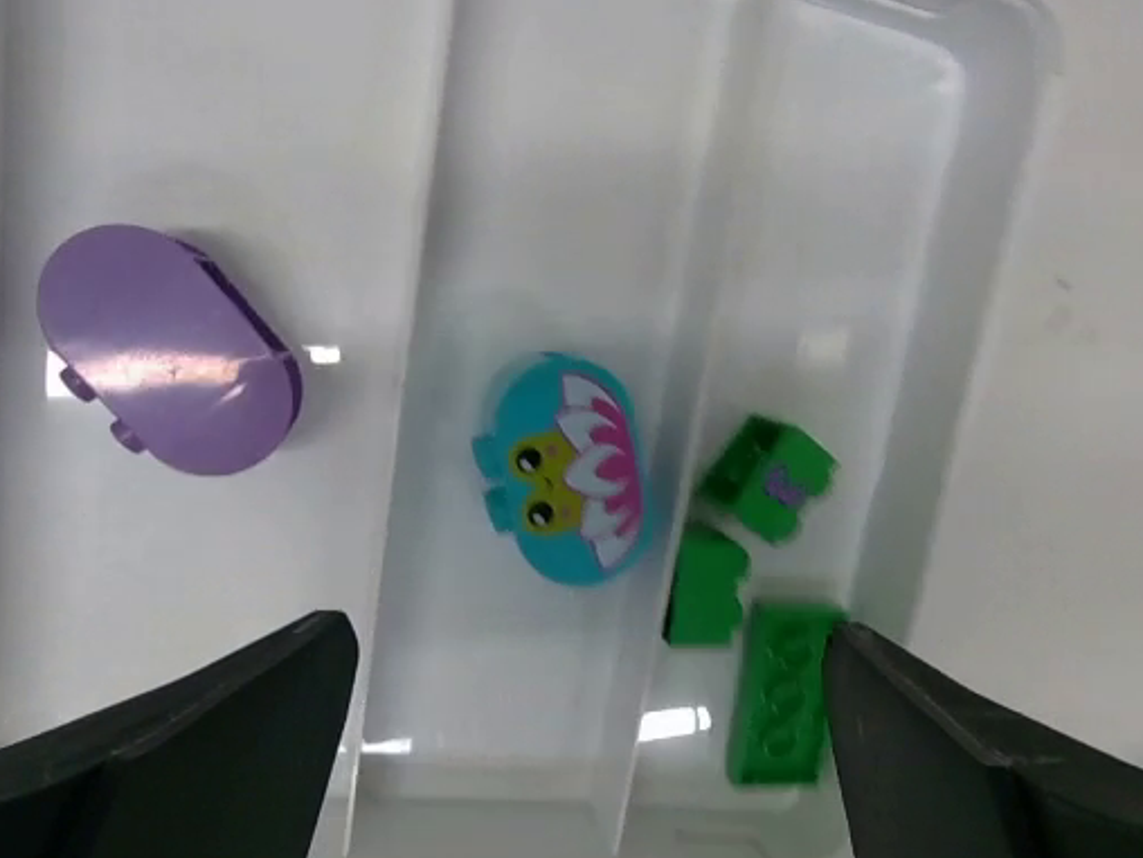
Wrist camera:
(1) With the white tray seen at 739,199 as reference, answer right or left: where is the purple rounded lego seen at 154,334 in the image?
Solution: left
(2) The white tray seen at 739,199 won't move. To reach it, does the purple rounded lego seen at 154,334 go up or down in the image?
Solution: up
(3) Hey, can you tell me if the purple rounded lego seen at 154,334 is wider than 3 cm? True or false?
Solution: True
